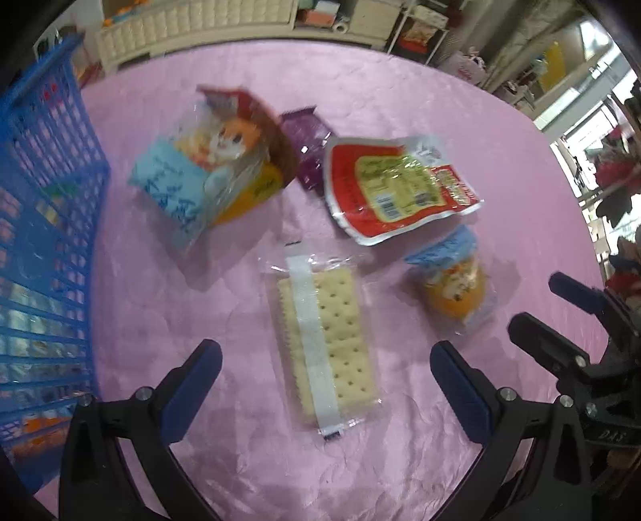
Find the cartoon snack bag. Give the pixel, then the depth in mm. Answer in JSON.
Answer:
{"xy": [208, 172], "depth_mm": 101}

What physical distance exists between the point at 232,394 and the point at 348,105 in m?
0.248

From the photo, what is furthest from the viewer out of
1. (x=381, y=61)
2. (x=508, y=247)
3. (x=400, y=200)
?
(x=381, y=61)

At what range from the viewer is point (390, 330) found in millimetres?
141

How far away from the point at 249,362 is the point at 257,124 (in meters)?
0.123

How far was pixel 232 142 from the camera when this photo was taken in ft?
0.336

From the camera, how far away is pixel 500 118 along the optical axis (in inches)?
11.05

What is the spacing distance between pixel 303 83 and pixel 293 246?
179 mm

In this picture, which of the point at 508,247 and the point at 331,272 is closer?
the point at 331,272

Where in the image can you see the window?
(597,120)

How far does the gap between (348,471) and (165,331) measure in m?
0.135

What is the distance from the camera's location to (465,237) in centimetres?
13.9

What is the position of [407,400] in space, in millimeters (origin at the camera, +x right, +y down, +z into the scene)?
(51, 81, 130)

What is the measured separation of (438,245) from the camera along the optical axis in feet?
0.445

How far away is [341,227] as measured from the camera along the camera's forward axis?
0.506ft

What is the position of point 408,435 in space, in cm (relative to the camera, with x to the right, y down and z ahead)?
(5.3, 10.5, 12.3)

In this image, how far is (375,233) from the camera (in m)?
0.145

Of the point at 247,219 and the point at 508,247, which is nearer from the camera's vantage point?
the point at 247,219

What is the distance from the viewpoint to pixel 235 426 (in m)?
0.108
